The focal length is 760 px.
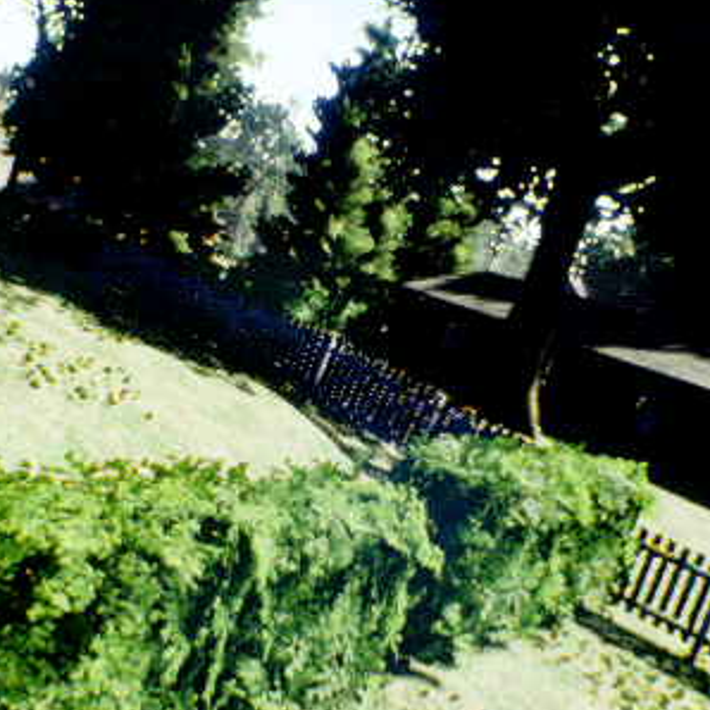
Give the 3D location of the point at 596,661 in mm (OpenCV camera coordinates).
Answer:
(2910, 3725, 9273)

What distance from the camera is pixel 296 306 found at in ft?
126

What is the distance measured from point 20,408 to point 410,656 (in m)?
4.62

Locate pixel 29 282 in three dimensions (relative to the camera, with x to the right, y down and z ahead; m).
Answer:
(-5.44, -1.19, 12.54)

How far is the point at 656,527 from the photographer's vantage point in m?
18.6

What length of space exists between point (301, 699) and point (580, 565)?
456 centimetres

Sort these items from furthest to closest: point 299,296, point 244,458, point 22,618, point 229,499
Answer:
point 299,296 > point 244,458 > point 229,499 > point 22,618

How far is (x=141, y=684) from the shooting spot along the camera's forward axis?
4646 mm

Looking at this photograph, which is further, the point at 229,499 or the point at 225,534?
the point at 229,499

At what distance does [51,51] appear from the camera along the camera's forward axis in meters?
36.2

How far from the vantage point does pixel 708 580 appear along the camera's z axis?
10393 mm

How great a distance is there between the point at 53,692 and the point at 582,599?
27.0 ft

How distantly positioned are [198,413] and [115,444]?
2280 millimetres

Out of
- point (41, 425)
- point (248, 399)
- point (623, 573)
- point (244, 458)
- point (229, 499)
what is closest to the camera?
point (229, 499)

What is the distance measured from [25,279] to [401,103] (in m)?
22.0

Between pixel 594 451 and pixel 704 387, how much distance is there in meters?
4.46

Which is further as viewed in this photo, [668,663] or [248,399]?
[248,399]

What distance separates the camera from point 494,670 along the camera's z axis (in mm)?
8066

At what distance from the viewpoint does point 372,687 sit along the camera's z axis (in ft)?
22.6

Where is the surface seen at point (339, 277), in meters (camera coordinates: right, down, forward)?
(-0.91, -4.08, 40.98)

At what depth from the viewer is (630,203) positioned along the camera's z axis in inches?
1196

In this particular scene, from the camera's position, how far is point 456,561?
7.31m
